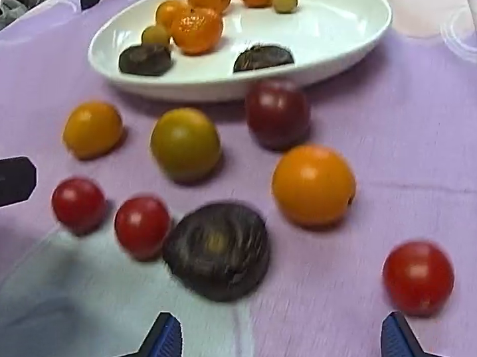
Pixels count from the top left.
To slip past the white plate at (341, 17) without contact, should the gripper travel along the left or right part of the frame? Left.
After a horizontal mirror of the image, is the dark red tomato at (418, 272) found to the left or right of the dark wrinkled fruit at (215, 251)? Left.
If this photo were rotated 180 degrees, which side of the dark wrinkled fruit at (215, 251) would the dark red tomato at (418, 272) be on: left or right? Left.
